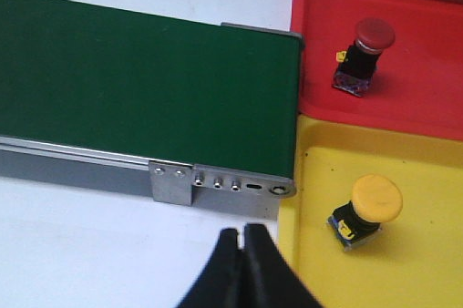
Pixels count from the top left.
Question: In terms of depth, which comes first from the camera: the red tray seen at (x=454, y=78) or the yellow button seen at (x=376, y=199)?
Answer: the yellow button

Question: Before I pick it up, is the red button seen at (x=375, y=33) wider than 9 cm?
Answer: no

Question: Any idea how wide the yellow button seen at (x=376, y=199) is?
Answer: around 3.6 cm

Question: Along the viewing direction, how far away is the yellow tray seen at (x=437, y=292)?
Answer: around 36.7 cm

